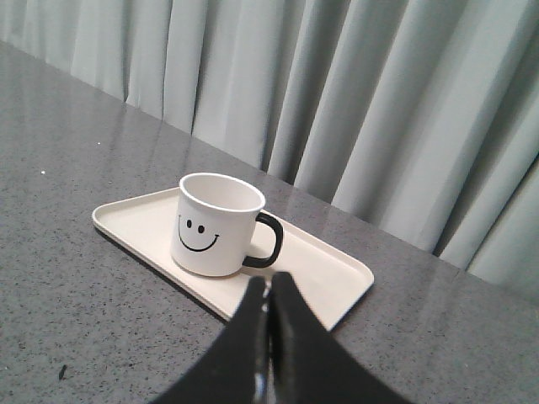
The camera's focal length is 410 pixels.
Would a 20 cm slot accommodate the mug widthwise? Answer in JSON.
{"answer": true}

